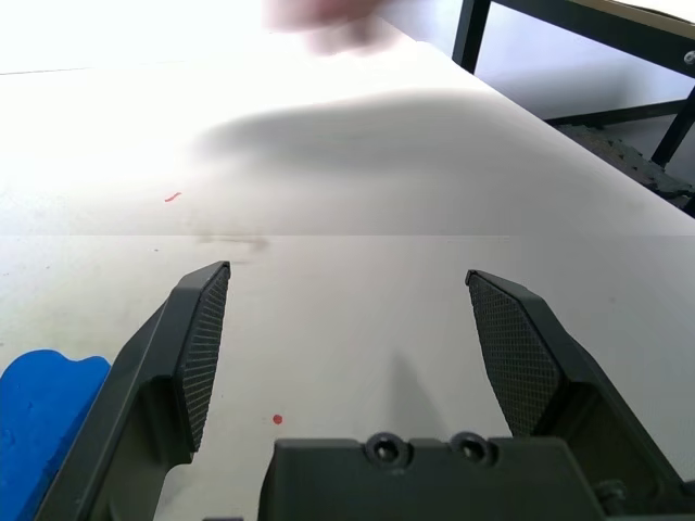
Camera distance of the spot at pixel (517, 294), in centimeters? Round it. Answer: 11cm or so.
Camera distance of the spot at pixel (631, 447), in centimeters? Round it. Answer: 7cm or so.
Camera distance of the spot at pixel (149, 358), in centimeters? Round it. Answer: 8cm or so.
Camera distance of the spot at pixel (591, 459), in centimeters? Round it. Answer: 8cm or so.
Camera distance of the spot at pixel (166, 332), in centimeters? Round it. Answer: 9cm or so.
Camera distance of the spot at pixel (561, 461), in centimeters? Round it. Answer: 6cm or so.
